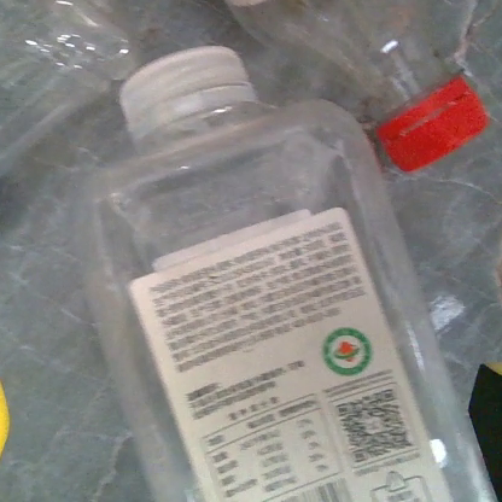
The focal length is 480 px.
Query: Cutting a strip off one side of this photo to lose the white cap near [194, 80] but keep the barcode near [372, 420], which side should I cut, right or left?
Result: left
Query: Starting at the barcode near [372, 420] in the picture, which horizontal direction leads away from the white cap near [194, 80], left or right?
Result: right
